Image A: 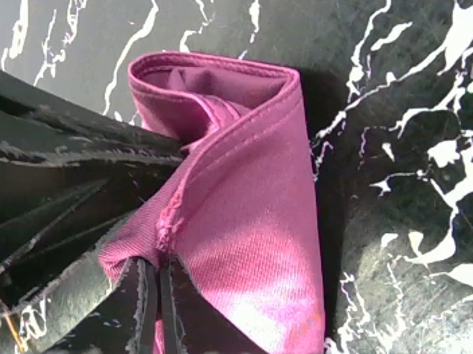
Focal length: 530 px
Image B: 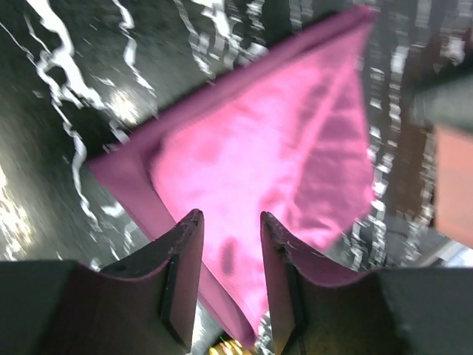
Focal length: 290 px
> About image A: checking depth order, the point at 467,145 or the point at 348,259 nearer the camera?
Going with the point at 467,145.
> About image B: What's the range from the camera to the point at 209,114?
About 21.0 centimetres.
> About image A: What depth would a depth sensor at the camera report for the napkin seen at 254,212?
It's roughly 15.6 centimetres from the lens.
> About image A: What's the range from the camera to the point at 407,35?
Depth: 15.2 centimetres.
